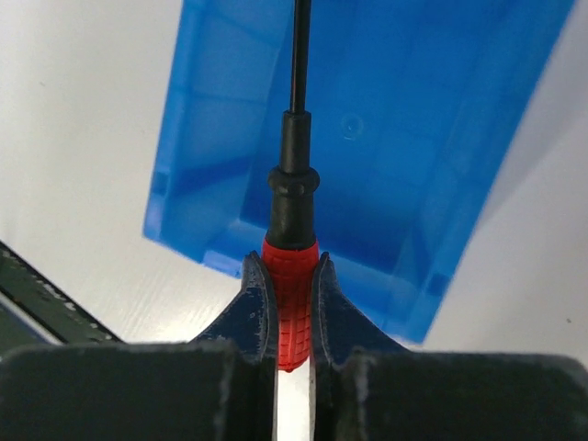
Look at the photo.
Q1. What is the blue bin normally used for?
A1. It is used for holding and storing things.

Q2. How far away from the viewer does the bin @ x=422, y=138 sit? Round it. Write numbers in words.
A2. Twenty-seven centimetres.

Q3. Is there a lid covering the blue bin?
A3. No, the blue bin has no lid on it.

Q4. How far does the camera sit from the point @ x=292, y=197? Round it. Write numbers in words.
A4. Twelve centimetres.

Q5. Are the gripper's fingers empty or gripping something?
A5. Gripping something

